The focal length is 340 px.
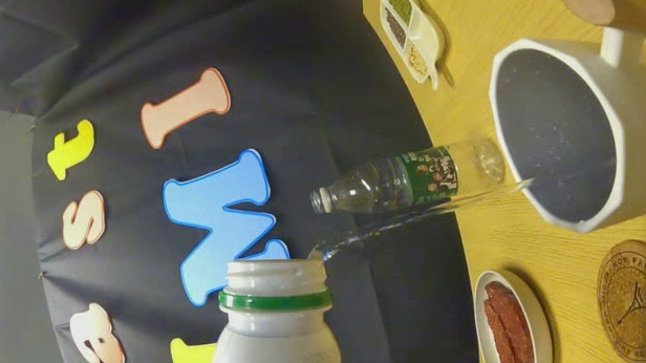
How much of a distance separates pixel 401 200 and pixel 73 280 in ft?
3.500

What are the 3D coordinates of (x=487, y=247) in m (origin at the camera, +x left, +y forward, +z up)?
(-0.235, 0.443, -0.092)

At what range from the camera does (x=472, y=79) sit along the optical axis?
346 mm

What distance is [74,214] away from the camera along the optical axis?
0.917m

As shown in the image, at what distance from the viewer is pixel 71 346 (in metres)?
0.793

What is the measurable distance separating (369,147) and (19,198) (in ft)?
4.068

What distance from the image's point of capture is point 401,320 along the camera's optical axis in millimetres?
665

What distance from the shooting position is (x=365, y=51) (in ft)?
2.889

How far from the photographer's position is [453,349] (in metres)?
0.623

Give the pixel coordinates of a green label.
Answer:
(417, 176)

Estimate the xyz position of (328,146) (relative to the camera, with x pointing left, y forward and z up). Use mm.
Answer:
(-15, 824, 98)

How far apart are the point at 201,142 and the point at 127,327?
2.125 ft

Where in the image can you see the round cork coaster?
(638, 303)

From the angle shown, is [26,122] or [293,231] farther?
[26,122]

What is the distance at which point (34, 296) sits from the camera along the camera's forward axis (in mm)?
842

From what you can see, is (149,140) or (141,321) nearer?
(141,321)

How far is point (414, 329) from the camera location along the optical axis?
0.654 meters

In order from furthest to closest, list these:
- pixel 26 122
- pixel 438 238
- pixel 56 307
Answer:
1. pixel 26 122
2. pixel 56 307
3. pixel 438 238

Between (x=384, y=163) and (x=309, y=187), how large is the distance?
0.469m
